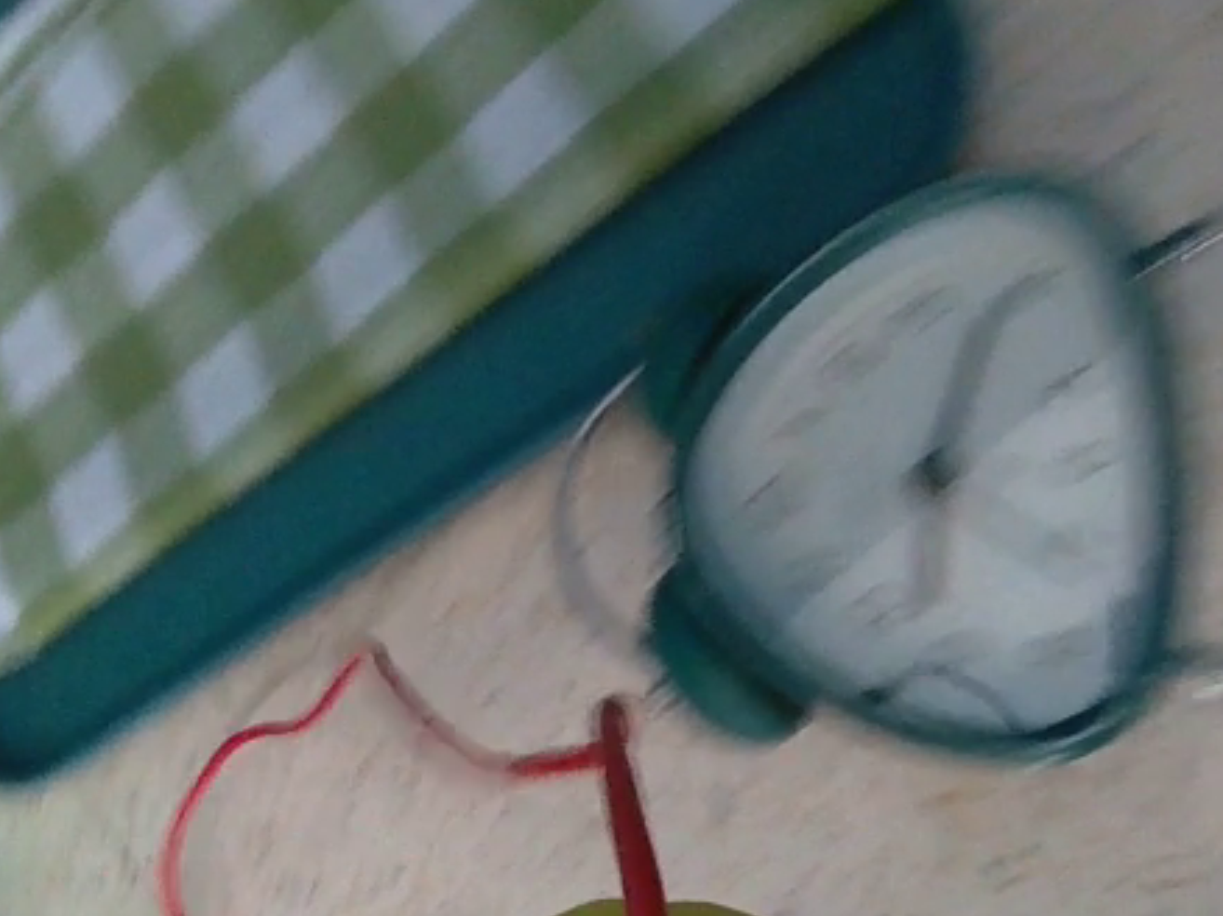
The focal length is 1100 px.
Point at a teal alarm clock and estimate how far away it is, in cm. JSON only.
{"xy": [953, 504], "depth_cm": 16.6}
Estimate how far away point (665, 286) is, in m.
0.23
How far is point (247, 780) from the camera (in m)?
0.27
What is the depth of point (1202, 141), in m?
0.20
